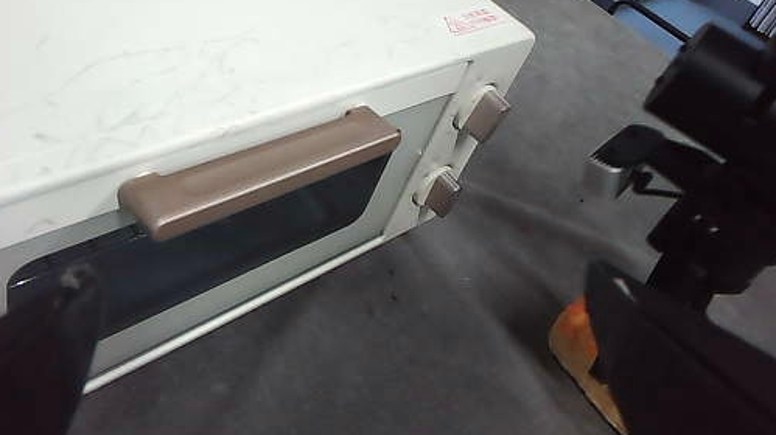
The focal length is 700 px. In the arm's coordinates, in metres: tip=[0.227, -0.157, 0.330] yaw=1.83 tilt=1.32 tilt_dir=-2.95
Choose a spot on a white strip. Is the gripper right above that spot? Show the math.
White strip: at (332, 263)
Spot straight below the gripper: below the image
Gap right in the image ~ 0.052 m
Gap up in the image ~ 0.256 m
Image right, in the arm's axes = (cos(yaw), sin(yaw)) = (cos(1.83), sin(1.83)) = (-0.256, 0.967)
Image up, in the arm's axes = (-sin(yaw), cos(yaw)) = (-0.967, -0.256)
Move = gap right * image right + gap up * image up = 0.052 * (-0.256, 0.967) + 0.256 * (-0.967, -0.256) = (-0.261, -0.015) m
Target = tip + move = (0.227, -0.157) + (-0.261, -0.015) = (-0.034, -0.172) m
Distance to move = sqrt((-0.261)**2 + (-0.015)**2) = 0.261 m
Lined up (within 0.02 m)? 0.261 >= 0.02, so no
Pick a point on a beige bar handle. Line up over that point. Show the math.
Beige bar handle: at (173, 204)
Spot straight below the gripper: below the image
Gap right in the image ~ -0.045 m
Gap up in the image ~ 0.120 m
Image right, in the arm's axes = (cos(yaw), sin(yaw)) = (cos(1.83), sin(1.83)) = (-0.256, 0.967)
Image up, in the arm's axes = (-sin(yaw), cos(yaw)) = (-0.967, -0.256)
Move = gap right * image right + gap up * image up = -0.045 * (-0.256, 0.967) + 0.120 * (-0.967, -0.256) = (-0.105, -0.074) m
Target = tip + move = (0.227, -0.157) + (-0.105, -0.074) = (0.122, -0.231) m
Distance to move = sqrt((-0.105)**2 + (-0.074)**2) = 0.128 m
Lined up to begin with (within 0.02 m)? 0.128 >= 0.02, so no
